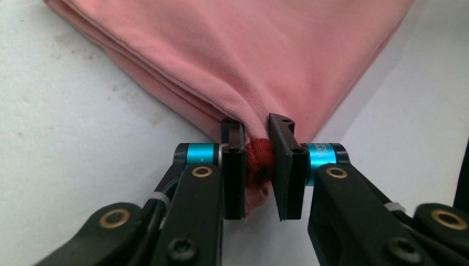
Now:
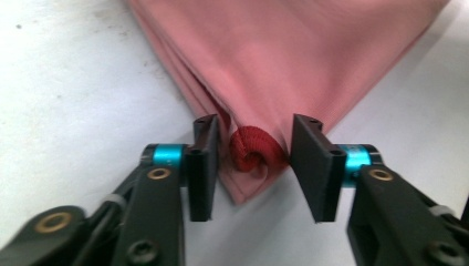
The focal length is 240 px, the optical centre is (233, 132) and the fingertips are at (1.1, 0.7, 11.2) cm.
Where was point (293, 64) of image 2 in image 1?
[271, 73]
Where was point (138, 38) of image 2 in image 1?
[105, 61]
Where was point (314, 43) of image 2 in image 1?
[290, 47]
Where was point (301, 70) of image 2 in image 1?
[279, 78]
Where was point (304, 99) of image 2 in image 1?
[288, 106]
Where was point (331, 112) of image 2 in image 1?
[314, 119]
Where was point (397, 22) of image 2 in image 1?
[370, 19]
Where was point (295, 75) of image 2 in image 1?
[274, 85]
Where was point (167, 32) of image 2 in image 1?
[142, 51]
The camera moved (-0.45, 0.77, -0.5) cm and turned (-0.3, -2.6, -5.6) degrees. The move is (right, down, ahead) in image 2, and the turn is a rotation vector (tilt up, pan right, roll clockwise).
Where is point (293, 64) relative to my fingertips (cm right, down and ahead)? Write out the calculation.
Same point in image 1: (271, 73)
Lens distortion: small
Without the rotation = (271, 73) rotated by (0.3, 2.6, 5.6) degrees = (288, 76)
Parallax in y = 76 - 64 = 12 px
Pixels from centre = 76 - 132 = -56 px
Depth = (focal length * move down - pixels from centre * move ahead) / parallax = (240 * 0.77 - (-56) * (-0.5)) / 12 = (184.8 - 28) / 12 = 156.8 / 12 = 13.1 cm
Right of the camera = (x - centre x) * depth / focal length = (293 - 233) * 13.1 / 240 = 3.3 cm
Down from the camera = (y - centre y) * depth / focal length = (64 - 132) * 13.1 / 240 = -3.7 cm
From the fingertips = (right, down, depth) - fingertips = (3.3, -3.7, 13.1) - (1.1, 0.7, 11.2) = (2.2, -4.4, 1.9) cm
Between the fingers? no
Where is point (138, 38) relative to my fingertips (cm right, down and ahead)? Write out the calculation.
Same point in image 1: (105, 61)
Lens distortion: small, but the parallax is too slight for a reliable depth
Depth: about 13.2 cm
Right of the camera = (x - centre x) * depth / focal length = (138 - 233) * 13.2 / 240 = -5.2 cm
Down from the camera = (y - centre y) * depth / focal length = (38 - 132) * 13.2 / 240 = -5.2 cm
From the fingertips = (right, down, depth) - fingertips = (-5.2, -5.2, 13.2) - (1.1, 0.7, 11.2) = (-6.3, -5.9, 2.0) cm
Between the fingers? no
